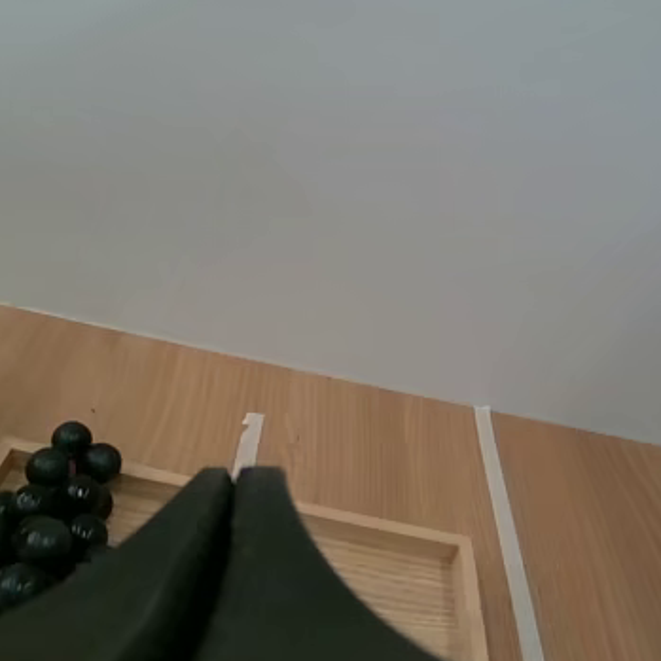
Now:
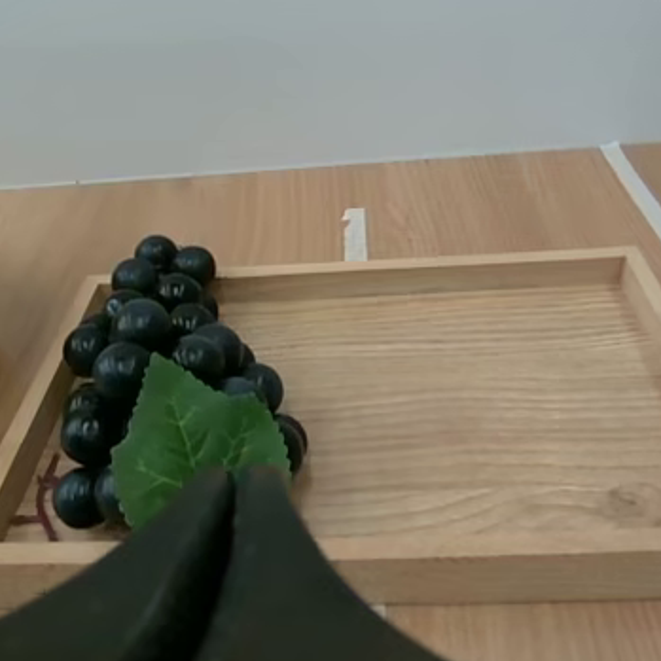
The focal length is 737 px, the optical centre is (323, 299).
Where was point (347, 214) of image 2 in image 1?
[248, 418]
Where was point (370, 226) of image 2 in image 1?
[264, 437]
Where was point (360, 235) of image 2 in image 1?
[253, 445]
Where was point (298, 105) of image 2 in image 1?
[232, 303]
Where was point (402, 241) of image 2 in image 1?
[286, 462]
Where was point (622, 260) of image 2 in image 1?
[456, 548]
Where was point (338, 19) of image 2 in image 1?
[286, 251]
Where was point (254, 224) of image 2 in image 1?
[164, 405]
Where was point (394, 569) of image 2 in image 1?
out of view
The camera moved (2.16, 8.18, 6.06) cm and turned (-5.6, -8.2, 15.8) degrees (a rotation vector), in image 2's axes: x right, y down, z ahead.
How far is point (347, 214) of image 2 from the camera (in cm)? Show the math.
Same point in image 1: (248, 418)
Lens distortion: small
Without the rotation = (248, 418) rotated by (5.6, 8.2, -15.8) degrees = (378, 347)
Parallax in y = 347 - 214 = 133 px
Pixels from centre = 347 - 299 = 48 px
Depth = (focal length * move down - pixels from centre * move ahead) / parallax = (737 * 8.18 - 48 * 6.06) / 133 = (6028.66 - 290.88) / 133 = 5737.78 / 133 = 43.1 cm
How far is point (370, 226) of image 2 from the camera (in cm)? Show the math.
Same point in image 1: (264, 437)
Lens distortion: small
Without the rotation = (264, 437) rotated by (5.6, 8.2, -15.8) degrees = (398, 361)
Parallax in y = 361 - 226 = 135 px
Pixels from centre = 361 - 299 = 62 px
Depth = (focal length * move down - pixels from centre * move ahead) / parallax = (737 * 8.18 - 62 * 6.06) / 135 = (6028.66 - 375.72) / 135 = 5652.94 / 135 = 41.9 cm
